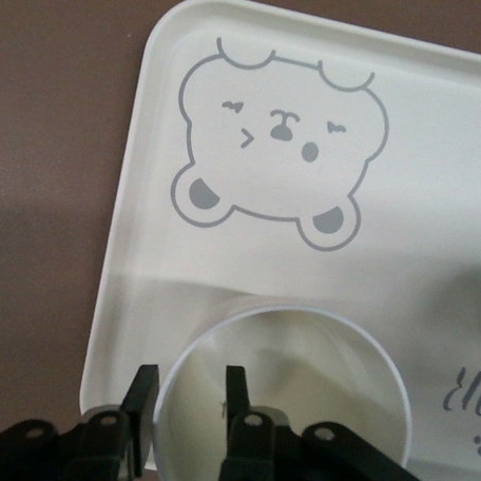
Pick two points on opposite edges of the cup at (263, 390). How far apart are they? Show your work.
Actual size ≈ 7.8 cm
Edge pixels: (155, 409), (396, 368)
Apparent size = √((396 − 155)² + (409 − 368)²) = 244 px
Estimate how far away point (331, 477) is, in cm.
10.0
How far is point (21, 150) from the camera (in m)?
0.196
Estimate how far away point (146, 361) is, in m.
0.197
